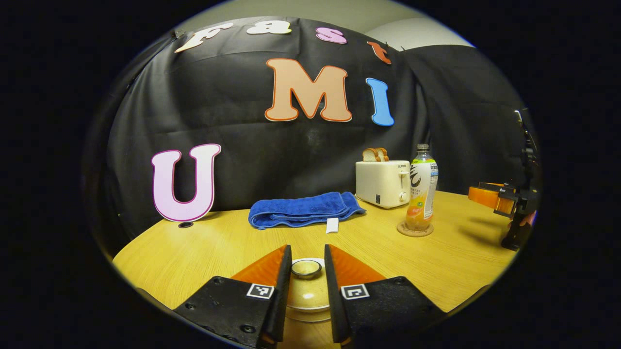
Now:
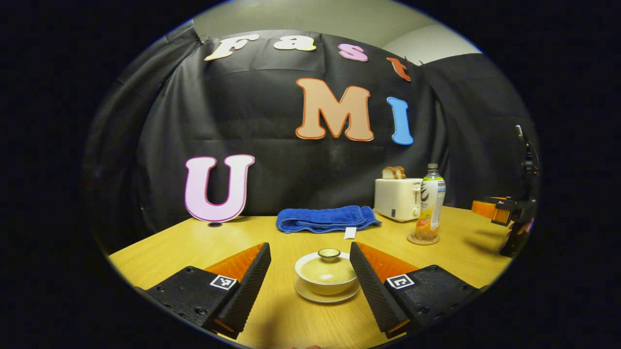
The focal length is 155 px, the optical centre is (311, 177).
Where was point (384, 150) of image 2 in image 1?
[363, 131]
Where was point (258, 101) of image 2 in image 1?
[224, 84]
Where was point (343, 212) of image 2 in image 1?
[322, 200]
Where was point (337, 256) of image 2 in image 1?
[316, 272]
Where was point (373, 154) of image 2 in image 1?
[352, 135]
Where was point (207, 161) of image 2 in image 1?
[172, 155]
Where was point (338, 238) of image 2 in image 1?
[319, 232]
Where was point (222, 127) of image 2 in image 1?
[187, 117]
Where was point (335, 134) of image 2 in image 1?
[310, 114]
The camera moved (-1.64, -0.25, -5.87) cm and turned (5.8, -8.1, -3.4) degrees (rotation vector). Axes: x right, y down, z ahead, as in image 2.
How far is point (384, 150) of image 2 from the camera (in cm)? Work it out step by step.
Match in image 1: (363, 131)
Lens distortion: too large to triangulate
Depth by eye ≈ 70.4 cm
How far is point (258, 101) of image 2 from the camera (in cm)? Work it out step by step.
Match in image 1: (224, 84)
Lens distortion: too large to triangulate
Depth by eye ≈ 56.9 cm
